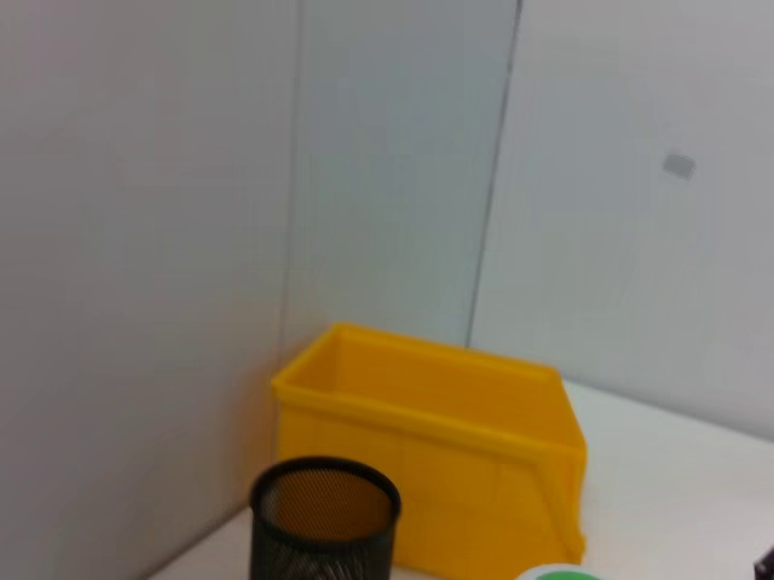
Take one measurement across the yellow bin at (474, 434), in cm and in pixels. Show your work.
True size: about 22.2 cm
Edge pixels: (280, 427), (579, 489)
Size in pixels = sqrt((579 - 280)^2 + (489 - 427)^2) = 305 px
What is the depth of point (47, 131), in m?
0.341
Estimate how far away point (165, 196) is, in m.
0.416
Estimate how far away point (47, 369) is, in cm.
37.4
